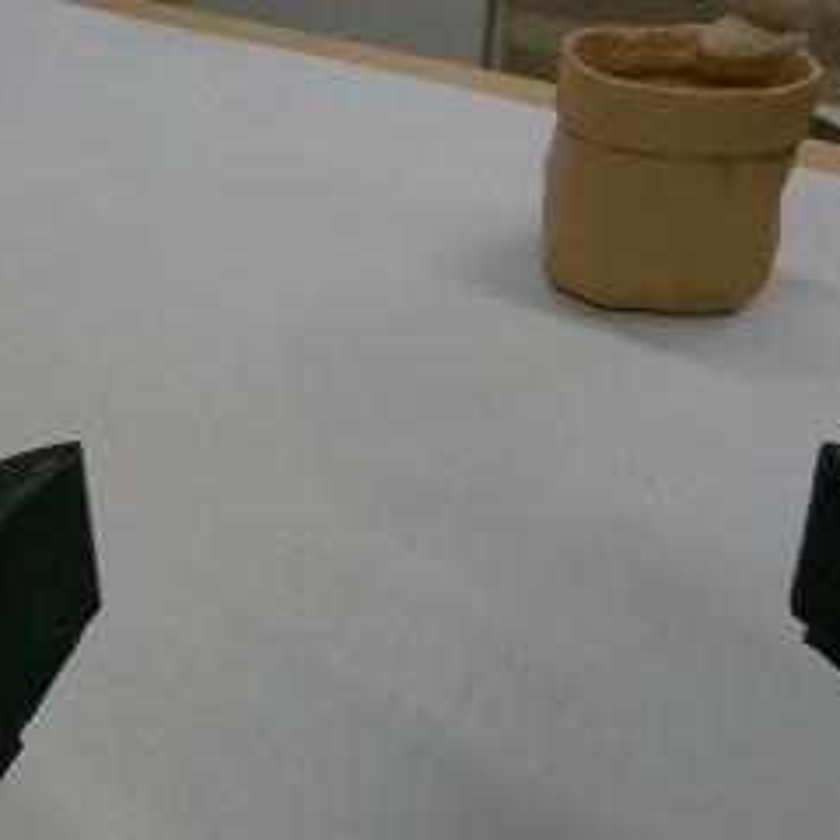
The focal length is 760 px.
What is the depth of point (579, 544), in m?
0.188
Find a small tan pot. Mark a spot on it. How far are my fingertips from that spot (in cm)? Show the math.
Where the fingertips would meet: pixel (433, 463), depth ≈ 11.2 cm
Small tan pot: pixel (677, 141), depth ≈ 22.0 cm
Forward = object depth - fingertip depth = 22.0 - 11.2 = 10.8 cm
Right of the fingertips ≈ 7.9 cm
Down from the fingertips ≈ -8.7 cm
Straight-line distance = sqrt(forward^2 + right^2 + down^2) = sqrt(10.8^2 + 7.9^2 + (-8.7)^2) = 16.0 cm
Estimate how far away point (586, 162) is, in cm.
23.6
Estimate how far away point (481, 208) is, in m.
0.318
